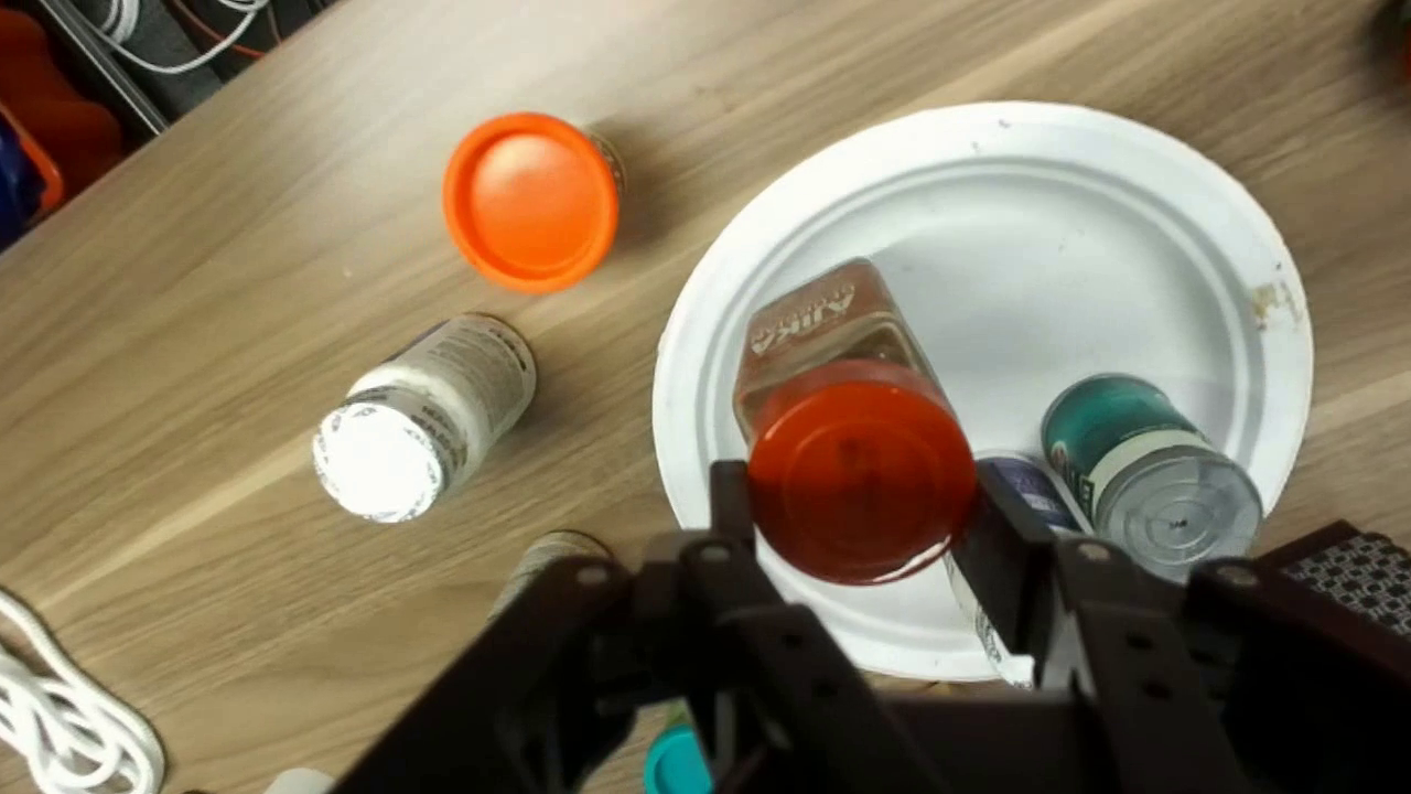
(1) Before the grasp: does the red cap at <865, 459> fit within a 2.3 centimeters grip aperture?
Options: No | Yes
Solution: No
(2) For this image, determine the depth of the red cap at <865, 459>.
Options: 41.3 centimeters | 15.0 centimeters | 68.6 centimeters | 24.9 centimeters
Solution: 15.0 centimeters
